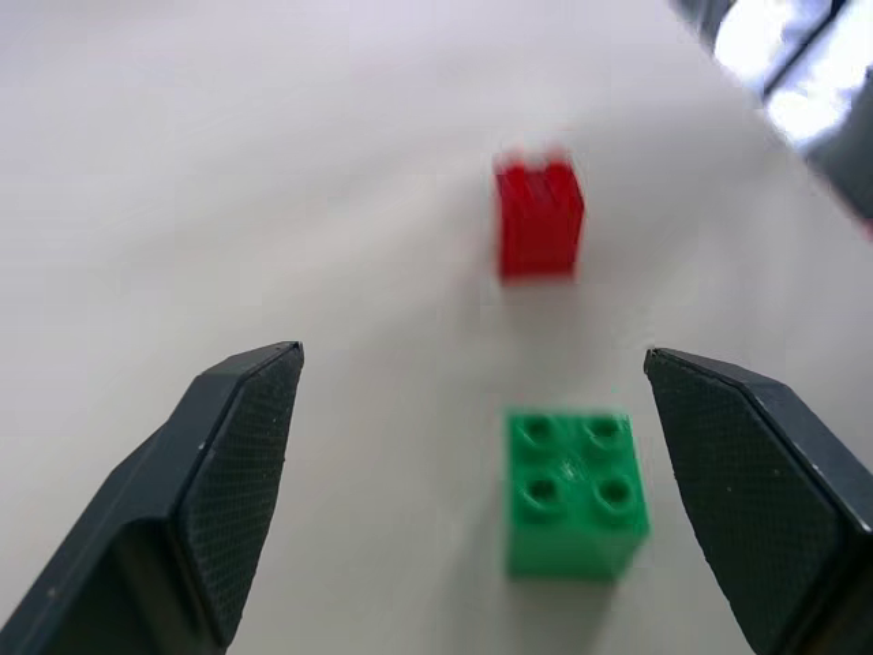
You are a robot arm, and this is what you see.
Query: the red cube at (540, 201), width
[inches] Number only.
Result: 1.2
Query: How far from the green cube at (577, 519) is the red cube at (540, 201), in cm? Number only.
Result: 12.2
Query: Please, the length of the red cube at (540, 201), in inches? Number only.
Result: 1.7
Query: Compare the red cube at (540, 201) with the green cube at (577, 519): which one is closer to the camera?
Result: green cube
